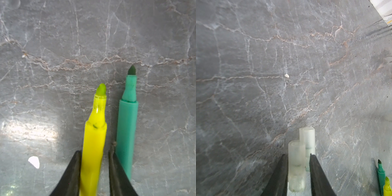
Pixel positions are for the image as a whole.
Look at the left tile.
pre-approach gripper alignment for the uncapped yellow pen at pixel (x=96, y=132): right: 0.1 in; up: 1.3 in
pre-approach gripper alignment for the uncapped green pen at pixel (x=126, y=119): right: 1.0 in; up: 1.3 in
